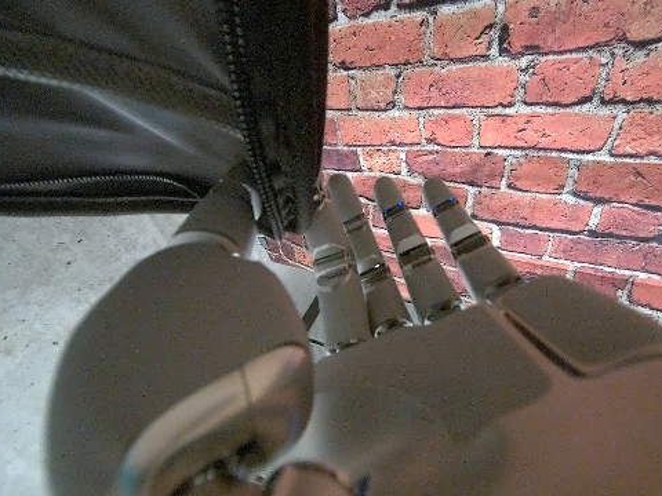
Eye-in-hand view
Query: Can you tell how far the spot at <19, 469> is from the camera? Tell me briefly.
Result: In this image, the depth of the spot at <19, 469> is roughly 80.4 centimeters.
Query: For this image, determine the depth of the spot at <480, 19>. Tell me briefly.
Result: The distance from the camera to the spot at <480, 19> is 42.5 centimeters.
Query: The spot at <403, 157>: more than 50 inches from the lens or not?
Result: no
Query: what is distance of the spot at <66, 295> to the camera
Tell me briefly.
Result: Relative to the camera, the spot at <66, 295> sits at a depth of 82.8 centimeters.
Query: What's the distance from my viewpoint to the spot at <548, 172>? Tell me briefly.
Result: In this image, the depth of the spot at <548, 172> is roughly 48.8 centimeters.
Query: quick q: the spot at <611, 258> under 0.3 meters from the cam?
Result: no
